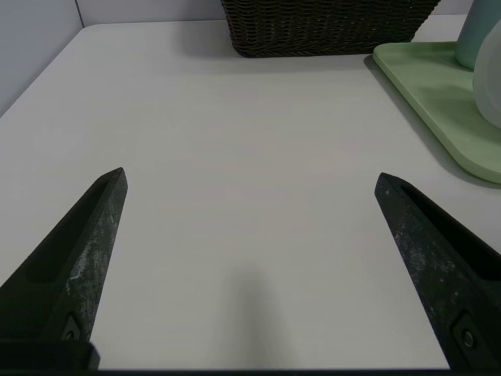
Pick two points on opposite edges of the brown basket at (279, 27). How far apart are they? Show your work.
Actual size ≈ 23.6 cm
Edge pixels: (229, 28), (418, 28)
Apparent size = 418 - 229 = 189 px
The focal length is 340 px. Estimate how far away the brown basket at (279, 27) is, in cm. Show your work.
Distance = focal length * actual size / apparent size = 340 * 23.6 / 189 = 42.5 cm
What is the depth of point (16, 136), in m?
0.327
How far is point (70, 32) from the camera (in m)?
0.532
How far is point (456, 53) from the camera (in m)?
0.410
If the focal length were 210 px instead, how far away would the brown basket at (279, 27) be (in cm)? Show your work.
Distance = focal length * actual size / apparent size = 210 * 23.6 / 189 = 26.2 cm
